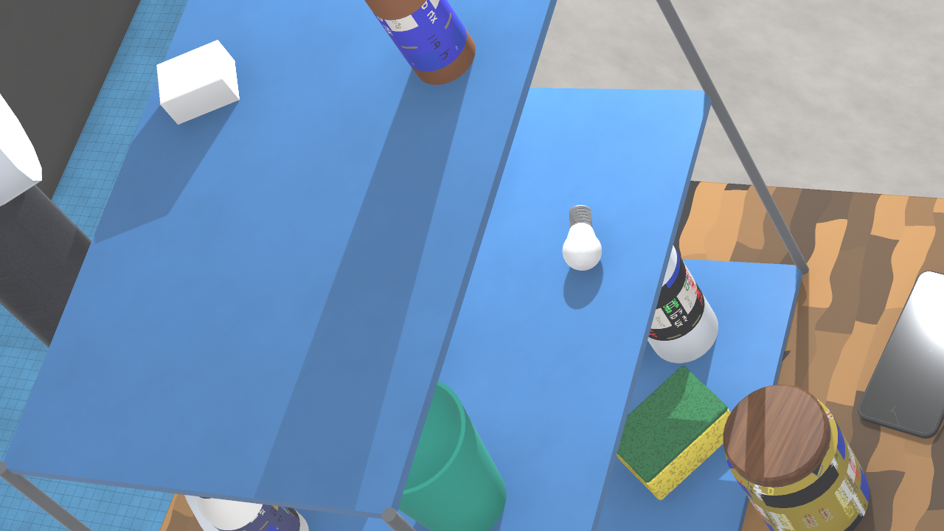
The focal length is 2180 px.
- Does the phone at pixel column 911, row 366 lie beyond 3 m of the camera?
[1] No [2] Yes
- 1
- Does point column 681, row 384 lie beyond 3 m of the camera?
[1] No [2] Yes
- 1
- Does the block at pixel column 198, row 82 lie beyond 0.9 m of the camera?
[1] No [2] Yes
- 2
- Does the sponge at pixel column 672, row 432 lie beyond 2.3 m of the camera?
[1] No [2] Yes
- 1
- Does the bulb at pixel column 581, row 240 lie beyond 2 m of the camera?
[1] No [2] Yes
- 1
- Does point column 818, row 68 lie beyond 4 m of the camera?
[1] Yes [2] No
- 2
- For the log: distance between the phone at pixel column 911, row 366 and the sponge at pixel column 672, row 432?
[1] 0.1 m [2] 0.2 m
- 2
